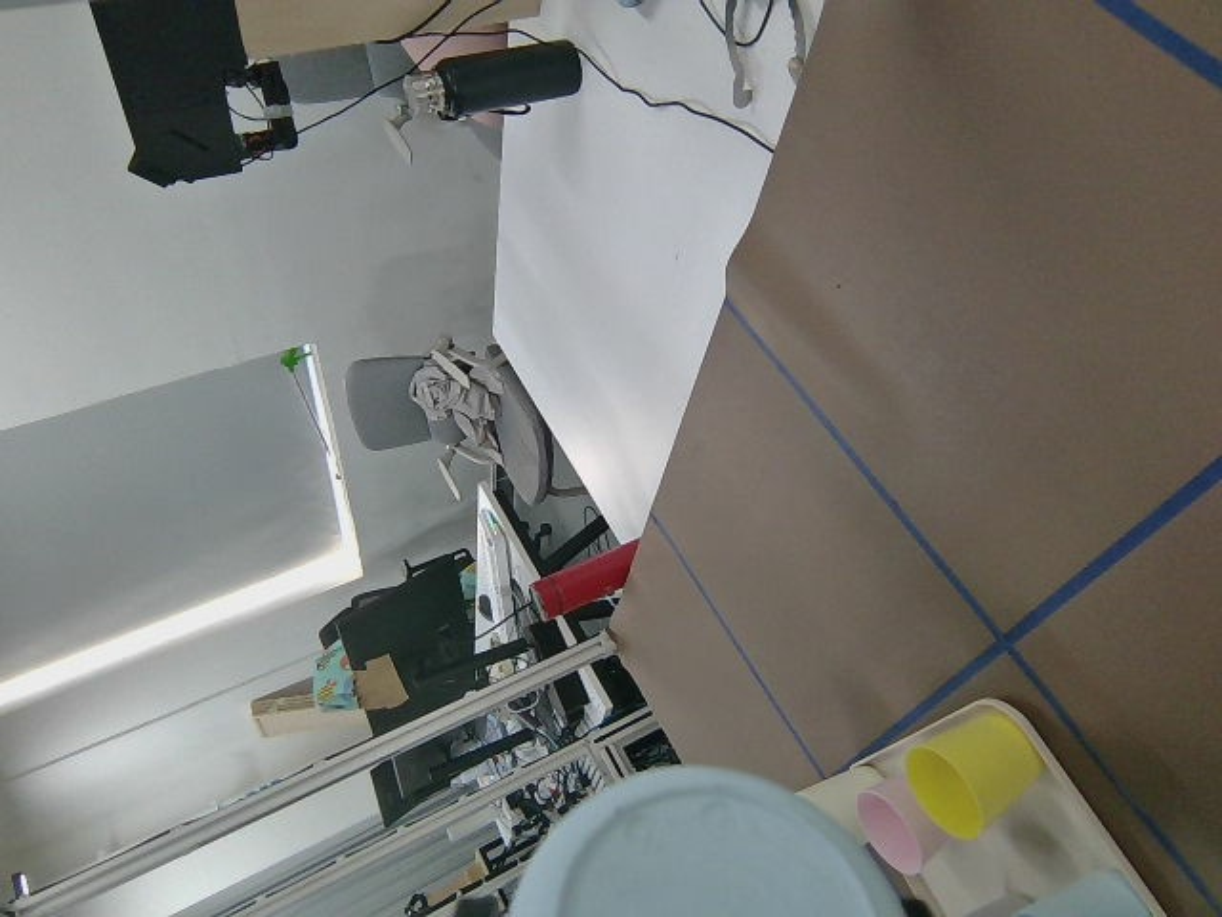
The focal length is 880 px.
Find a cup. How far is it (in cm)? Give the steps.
Position in the image: (978, 765)
Opposite edges: (923, 808), (1025, 737)
Span in pixels = sqrt((1025 - 923)^2 + (808 - 737)^2) = 124 px
True span: about 9.6 cm
Depth = focal length * true span / span in pixels = 880 * 9.6 / 124 = 68.1 cm
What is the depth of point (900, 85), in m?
0.596
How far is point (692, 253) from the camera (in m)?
1.079
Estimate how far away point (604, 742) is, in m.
1.969
